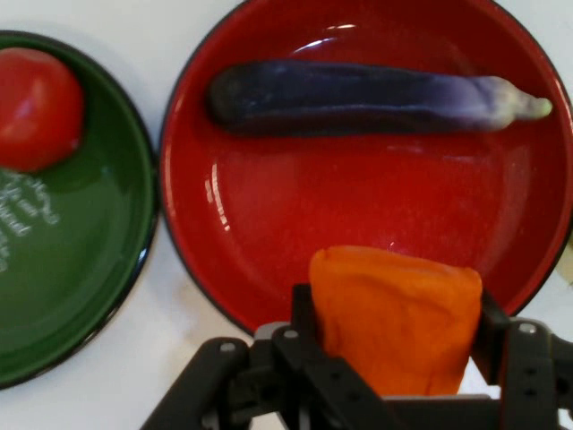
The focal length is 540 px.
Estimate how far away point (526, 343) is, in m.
0.123
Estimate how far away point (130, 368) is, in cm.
33.9
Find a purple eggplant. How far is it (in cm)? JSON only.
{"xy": [358, 97], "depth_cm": 32.6}
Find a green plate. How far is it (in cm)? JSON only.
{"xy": [80, 287], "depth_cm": 34.7}
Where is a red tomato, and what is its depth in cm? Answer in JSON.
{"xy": [36, 107], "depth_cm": 31.5}
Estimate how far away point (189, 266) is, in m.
0.313
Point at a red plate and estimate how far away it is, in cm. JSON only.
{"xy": [269, 224], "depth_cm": 34.9}
